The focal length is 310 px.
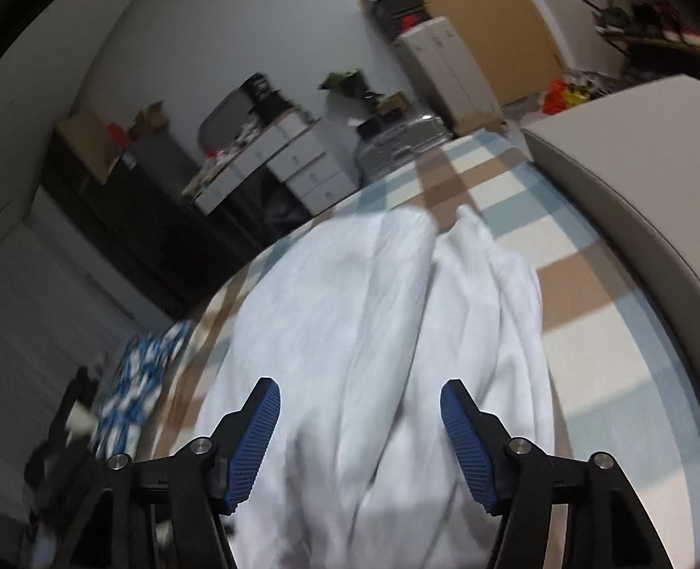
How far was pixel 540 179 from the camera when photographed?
0.28 m

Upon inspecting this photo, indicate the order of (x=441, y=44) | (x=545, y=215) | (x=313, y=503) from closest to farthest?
(x=313, y=503)
(x=545, y=215)
(x=441, y=44)

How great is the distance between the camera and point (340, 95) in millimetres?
1643

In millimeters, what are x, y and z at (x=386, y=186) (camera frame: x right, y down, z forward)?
(64, -173, 521)

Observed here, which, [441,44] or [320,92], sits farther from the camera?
[320,92]

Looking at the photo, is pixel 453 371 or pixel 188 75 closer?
pixel 453 371

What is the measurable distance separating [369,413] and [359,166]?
138.5 centimetres

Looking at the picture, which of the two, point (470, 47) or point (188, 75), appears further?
point (188, 75)

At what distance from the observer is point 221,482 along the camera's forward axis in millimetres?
62

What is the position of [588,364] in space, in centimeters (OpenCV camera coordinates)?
(14.4, 4.7, 14.0)

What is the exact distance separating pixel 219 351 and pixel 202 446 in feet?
1.53

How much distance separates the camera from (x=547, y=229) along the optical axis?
0.759ft

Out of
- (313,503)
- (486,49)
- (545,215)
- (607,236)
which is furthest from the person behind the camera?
(486,49)

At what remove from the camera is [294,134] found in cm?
150.2

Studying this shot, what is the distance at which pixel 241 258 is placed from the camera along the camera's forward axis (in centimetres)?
198.4

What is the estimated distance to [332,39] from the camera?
4.640ft

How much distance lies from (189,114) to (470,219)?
2.25 metres

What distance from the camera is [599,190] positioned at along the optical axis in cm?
16.6

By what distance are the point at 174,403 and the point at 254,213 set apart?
1800 millimetres

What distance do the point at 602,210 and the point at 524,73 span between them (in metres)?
1.90

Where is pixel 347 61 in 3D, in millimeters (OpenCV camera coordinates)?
(-26, -1348, 1506)

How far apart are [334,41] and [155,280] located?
213.9cm

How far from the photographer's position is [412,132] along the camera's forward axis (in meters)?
1.22
